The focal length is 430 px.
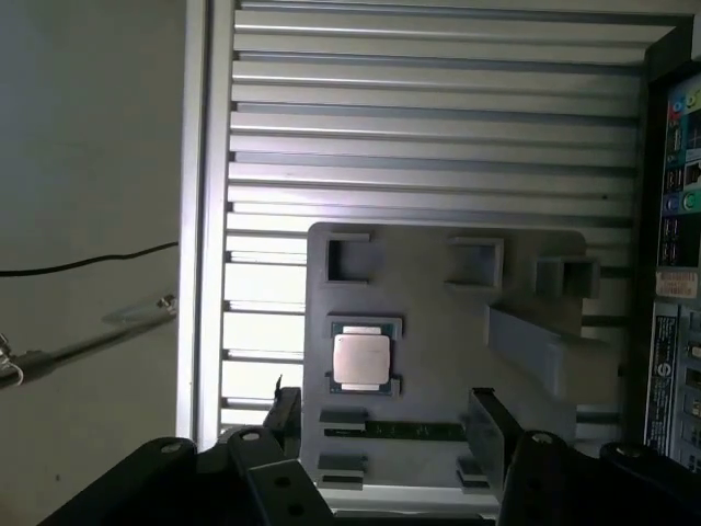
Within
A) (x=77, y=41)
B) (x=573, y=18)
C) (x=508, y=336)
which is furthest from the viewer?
(x=77, y=41)

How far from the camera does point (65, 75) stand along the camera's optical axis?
1.185m

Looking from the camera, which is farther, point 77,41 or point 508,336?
point 77,41

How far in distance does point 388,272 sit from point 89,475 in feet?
4.293

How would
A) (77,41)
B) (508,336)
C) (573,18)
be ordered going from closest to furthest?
1. (508,336)
2. (573,18)
3. (77,41)

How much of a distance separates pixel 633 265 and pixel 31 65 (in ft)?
4.932

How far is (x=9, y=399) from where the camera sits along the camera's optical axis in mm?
1209

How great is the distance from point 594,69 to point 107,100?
1.252m

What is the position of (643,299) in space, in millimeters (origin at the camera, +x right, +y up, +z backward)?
(223, -24, -327)

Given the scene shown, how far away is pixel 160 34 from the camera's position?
3.847 ft

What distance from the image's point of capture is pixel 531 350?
9.71 inches

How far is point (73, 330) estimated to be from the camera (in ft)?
3.953

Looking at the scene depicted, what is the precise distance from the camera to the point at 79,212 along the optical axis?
1199mm

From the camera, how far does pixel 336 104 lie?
1.120 feet

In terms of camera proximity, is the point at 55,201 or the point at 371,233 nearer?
the point at 371,233

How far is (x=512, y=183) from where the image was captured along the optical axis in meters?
0.341

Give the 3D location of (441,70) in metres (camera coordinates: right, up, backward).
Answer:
(0.071, 0.155, -0.339)

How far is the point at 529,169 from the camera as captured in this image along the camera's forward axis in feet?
1.117

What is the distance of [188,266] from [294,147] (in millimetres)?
127

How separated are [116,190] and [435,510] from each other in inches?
46.65

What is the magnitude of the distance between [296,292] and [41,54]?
1.317 m

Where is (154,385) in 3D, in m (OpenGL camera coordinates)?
(-0.548, -0.325, -1.199)

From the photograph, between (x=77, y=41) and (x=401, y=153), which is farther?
(x=77, y=41)
